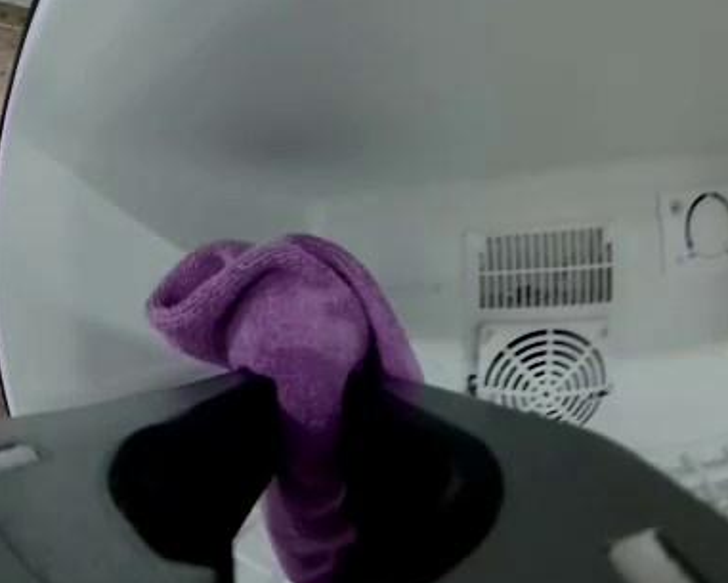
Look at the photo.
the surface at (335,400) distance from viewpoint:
3.7 in
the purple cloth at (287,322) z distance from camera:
3.5 in
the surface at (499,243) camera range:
7.0 in
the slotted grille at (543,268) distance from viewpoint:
6.7 in
